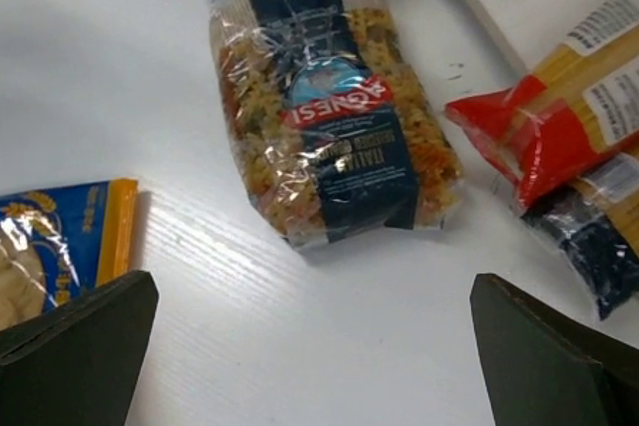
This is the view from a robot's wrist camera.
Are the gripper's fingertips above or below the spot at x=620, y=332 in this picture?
above
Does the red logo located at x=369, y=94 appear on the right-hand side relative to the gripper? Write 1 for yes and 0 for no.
1
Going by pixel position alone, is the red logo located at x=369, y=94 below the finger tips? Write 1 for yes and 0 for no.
0
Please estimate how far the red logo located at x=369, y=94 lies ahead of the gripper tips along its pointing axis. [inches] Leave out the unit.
8.1
